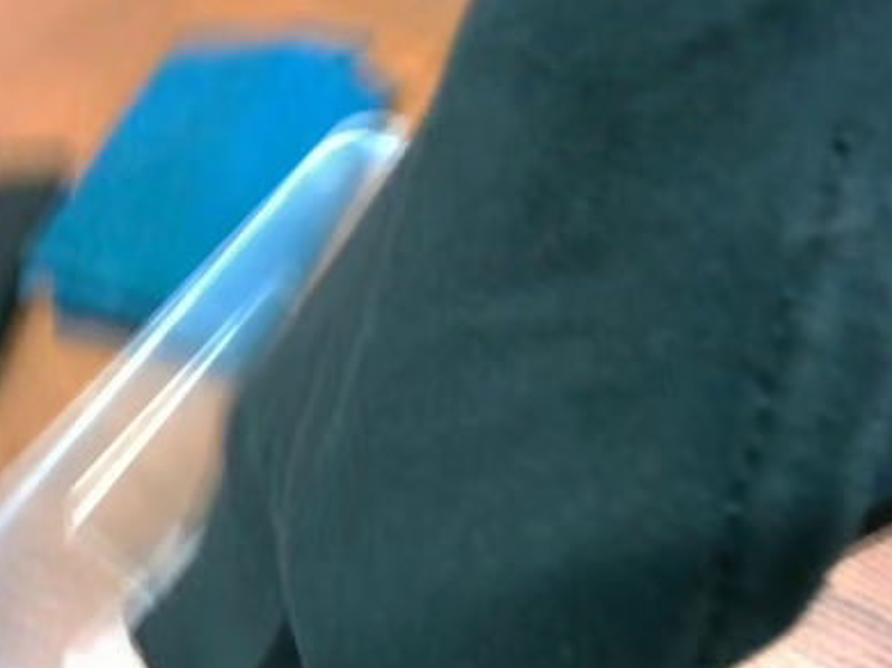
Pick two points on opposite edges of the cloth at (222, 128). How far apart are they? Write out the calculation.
Physical size: about 30.9 cm
Edges: (48, 285), (317, 44)
Size in pixels = sqrt((317 - 48)^2 + (285 - 44)^2) = 361 px
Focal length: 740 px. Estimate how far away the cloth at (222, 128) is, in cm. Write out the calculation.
Depth = focal length * physical size / size in pixels = 740 * 30.9 / 361 = 63.3 cm
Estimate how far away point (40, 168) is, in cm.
73.2
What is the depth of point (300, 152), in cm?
58.9
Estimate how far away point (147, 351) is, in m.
0.408
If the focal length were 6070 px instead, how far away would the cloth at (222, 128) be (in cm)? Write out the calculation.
Depth = focal length * physical size / size in pixels = 6070 * 30.9 / 361 = 519.6 cm
